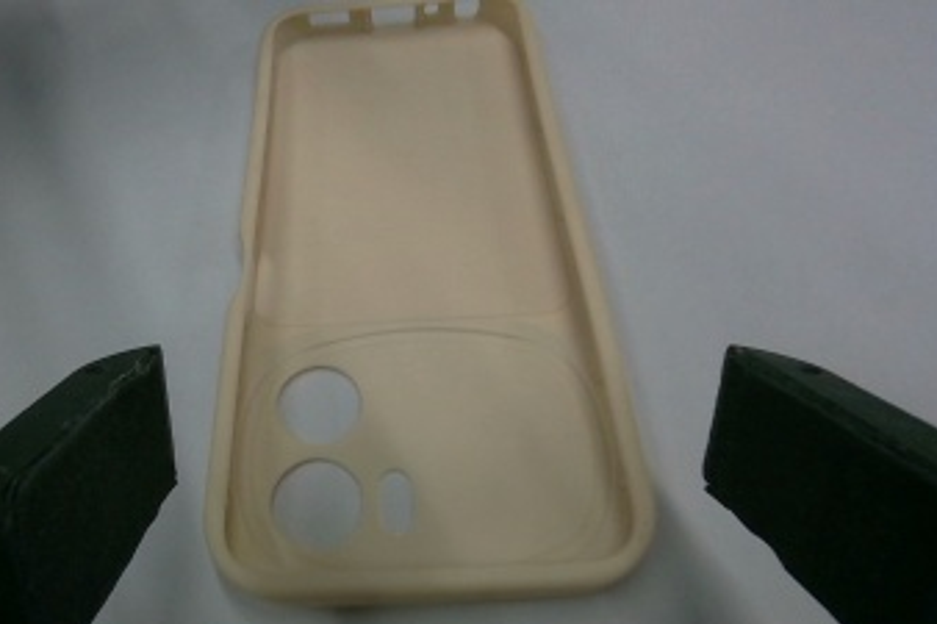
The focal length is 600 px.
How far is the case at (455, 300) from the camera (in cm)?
14.0
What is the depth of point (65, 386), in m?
0.077
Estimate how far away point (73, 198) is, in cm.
16.7
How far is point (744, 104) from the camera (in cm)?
16.7
